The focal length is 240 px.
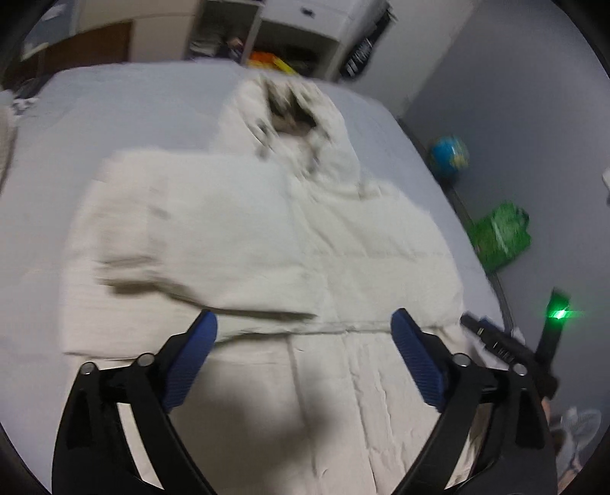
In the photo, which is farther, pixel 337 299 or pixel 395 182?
pixel 395 182

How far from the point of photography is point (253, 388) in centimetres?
17.9

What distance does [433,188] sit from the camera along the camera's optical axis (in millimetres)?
594

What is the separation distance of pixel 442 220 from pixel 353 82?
169.3 cm

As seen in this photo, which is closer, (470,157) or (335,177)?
(335,177)

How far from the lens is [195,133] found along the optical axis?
368 mm

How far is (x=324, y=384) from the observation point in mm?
202

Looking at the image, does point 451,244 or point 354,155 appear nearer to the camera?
point 354,155

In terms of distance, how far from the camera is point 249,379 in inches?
7.21

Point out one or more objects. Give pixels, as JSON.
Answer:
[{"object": "cream quilted puffer jacket", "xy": [236, 236]}, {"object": "grey-blue bed", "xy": [114, 114]}]

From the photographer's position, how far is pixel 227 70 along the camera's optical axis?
1.931ft

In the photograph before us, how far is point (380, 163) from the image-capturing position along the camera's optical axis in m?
0.533

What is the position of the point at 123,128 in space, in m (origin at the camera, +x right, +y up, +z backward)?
(-0.363, 0.244, -0.318)

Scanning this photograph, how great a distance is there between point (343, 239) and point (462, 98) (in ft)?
6.458

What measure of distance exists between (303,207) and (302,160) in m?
0.076

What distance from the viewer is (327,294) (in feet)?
0.865

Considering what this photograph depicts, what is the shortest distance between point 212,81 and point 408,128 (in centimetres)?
200.0

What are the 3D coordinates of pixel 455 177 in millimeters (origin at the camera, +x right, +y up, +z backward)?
(1155, 552, -1472)
